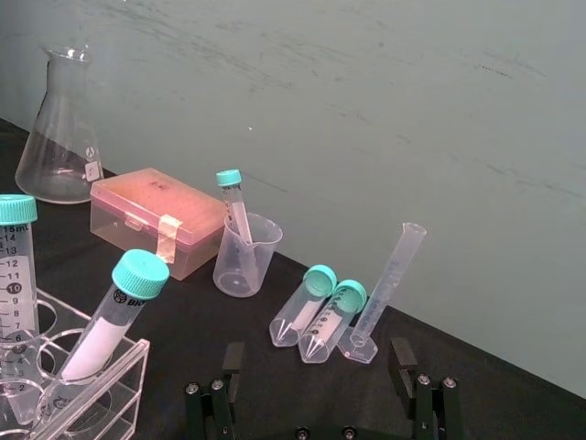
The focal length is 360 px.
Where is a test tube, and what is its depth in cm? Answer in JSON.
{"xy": [299, 309], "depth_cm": 35.1}
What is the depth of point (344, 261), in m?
0.690
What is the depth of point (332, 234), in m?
0.680
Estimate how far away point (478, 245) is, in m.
0.595
